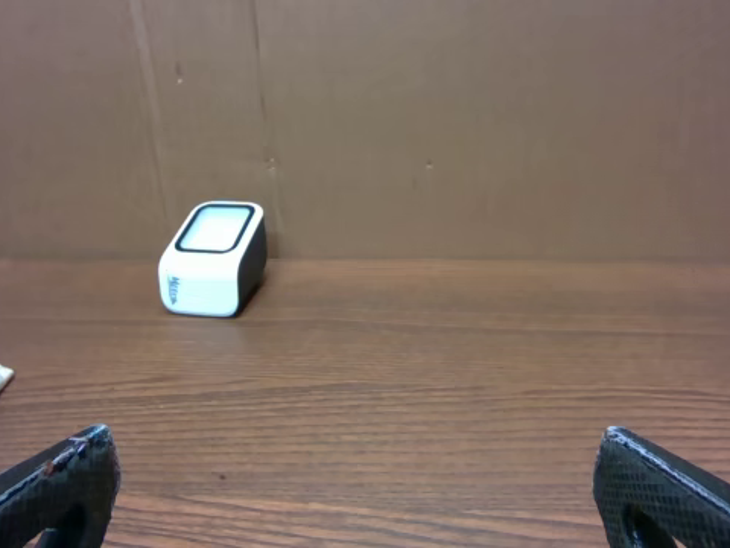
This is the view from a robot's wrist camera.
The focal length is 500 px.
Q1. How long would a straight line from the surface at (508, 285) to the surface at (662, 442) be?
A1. 24.6 centimetres

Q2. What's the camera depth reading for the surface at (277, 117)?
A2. 57.6 centimetres

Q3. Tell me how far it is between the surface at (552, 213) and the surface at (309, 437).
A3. 40.9 centimetres

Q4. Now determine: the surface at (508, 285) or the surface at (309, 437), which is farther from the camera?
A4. the surface at (508, 285)

